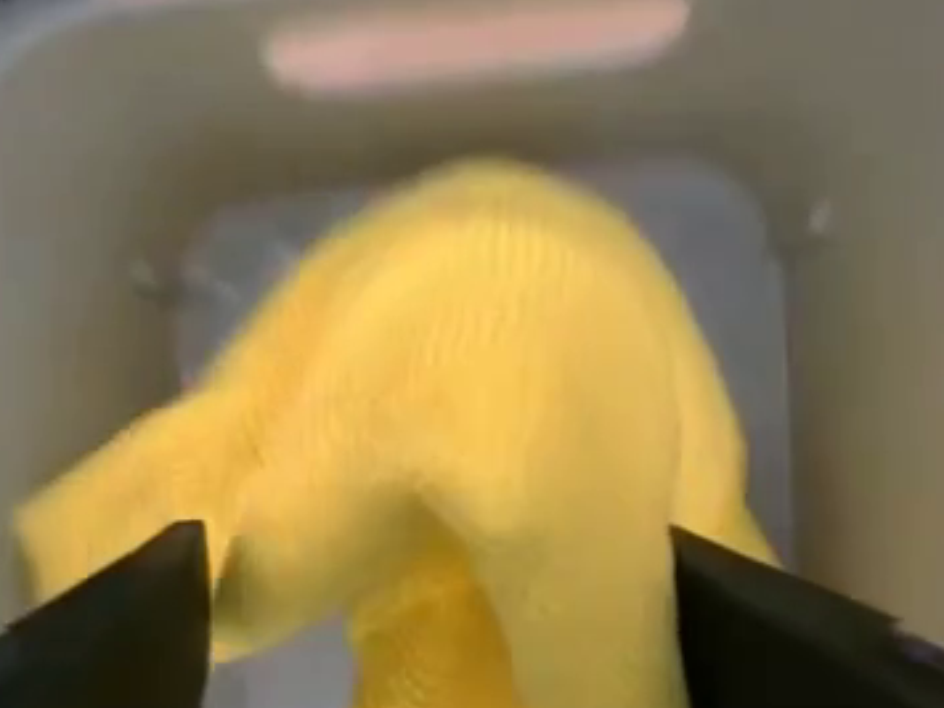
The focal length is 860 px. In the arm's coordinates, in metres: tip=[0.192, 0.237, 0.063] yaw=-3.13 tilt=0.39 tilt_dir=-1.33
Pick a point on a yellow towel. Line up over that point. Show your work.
Yellow towel: pixel (475, 446)
Spot straight below the gripper: (428, 575)
Error right in the image ≈ 0.005 m
Error up in the image ≈ 0.017 m
Image right, in the arm's axes = (cos(yaw), sin(yaw)) = (cos(-3.13), sin(-3.13)) = (-1.000, -0.012)
Image up, in the arm's axes = (-sin(yaw), cos(yaw)) = (0.012, -1.000)
Move = error right × image right + error up × image up = 0.005 × (-1.000, -0.012) + 0.017 × (0.012, -1.000) = (-0.005, -0.017) m
New position = tip + move = (0.192, 0.237) + (-0.005, -0.017) = (0.187, 0.220) m
Distance to move = √((-0.005)² + (-0.017)²) = 0.018 m
Lined up before the move (within 0.02 m)? 0.018 < 0.02, so yes
